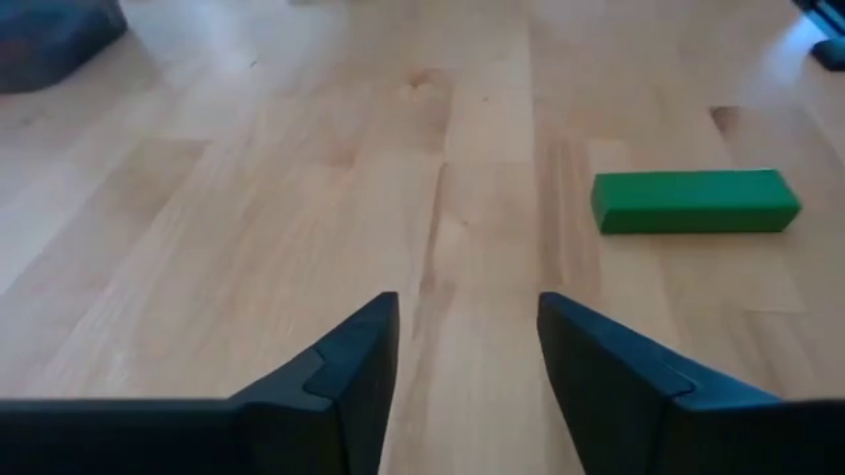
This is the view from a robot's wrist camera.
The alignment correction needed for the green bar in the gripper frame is 10.9 centimeters to the right and 1.3 centimeters up.
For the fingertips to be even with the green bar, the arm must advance 7.0 centimeters.
